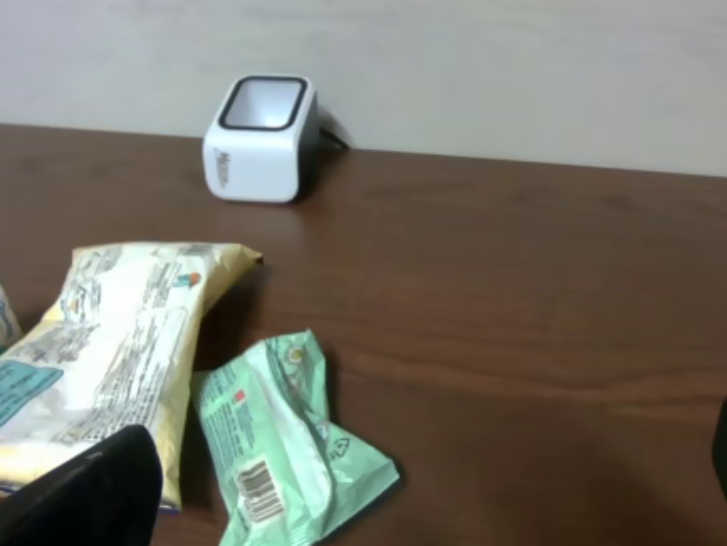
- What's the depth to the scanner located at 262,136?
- 0.475 meters
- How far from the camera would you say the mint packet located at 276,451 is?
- 0.243 meters
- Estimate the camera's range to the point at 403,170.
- 0.551 meters
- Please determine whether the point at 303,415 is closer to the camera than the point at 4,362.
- yes
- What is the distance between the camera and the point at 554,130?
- 0.532 meters
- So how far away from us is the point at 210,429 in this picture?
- 0.271 meters
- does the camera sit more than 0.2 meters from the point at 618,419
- yes
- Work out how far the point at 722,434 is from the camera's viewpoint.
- 0.086 meters
